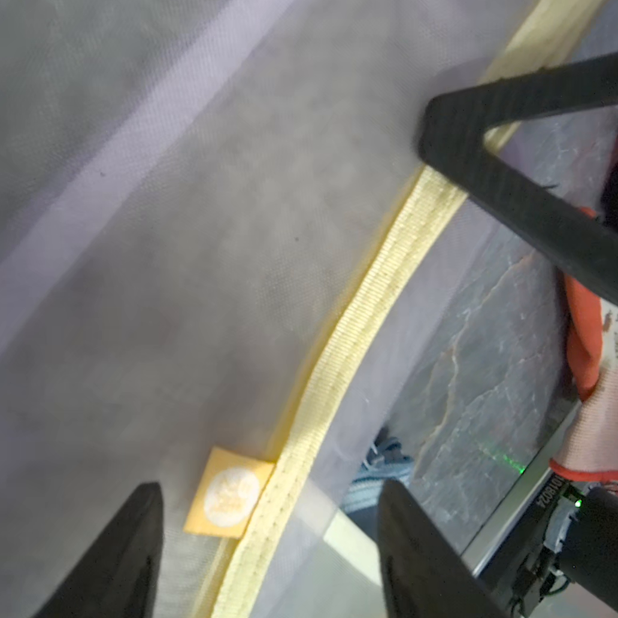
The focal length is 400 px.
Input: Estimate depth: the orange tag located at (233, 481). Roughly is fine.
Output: It's roughly 126 mm from the lens.
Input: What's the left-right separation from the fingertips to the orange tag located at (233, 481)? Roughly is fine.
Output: About 8 mm left.
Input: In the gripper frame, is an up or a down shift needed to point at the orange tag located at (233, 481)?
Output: The gripper should go down.
